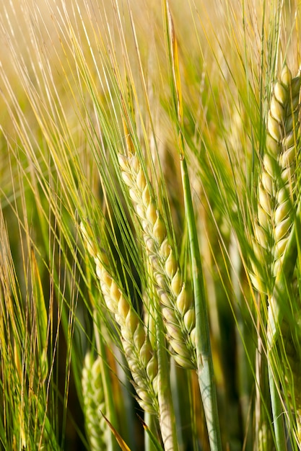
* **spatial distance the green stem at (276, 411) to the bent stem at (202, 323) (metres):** 0.035
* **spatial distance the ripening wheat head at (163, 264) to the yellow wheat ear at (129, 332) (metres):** 0.025
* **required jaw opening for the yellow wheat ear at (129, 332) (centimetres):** 0.8
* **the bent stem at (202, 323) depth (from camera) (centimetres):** 22.9
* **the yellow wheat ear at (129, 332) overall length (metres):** 0.066
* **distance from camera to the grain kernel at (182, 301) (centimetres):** 23.4
